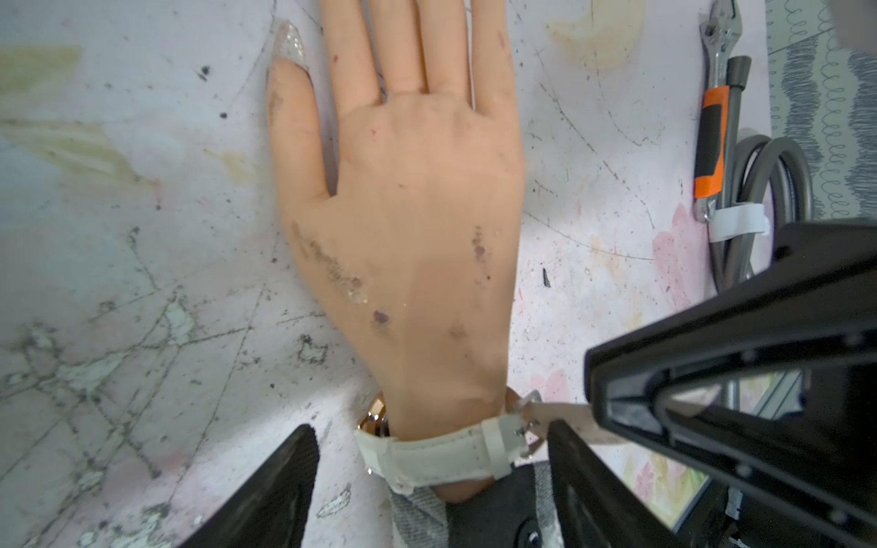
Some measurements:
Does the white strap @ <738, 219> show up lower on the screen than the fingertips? no
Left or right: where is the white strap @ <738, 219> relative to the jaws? right
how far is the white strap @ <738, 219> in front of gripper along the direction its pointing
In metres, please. 0.201
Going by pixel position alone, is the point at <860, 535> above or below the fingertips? below
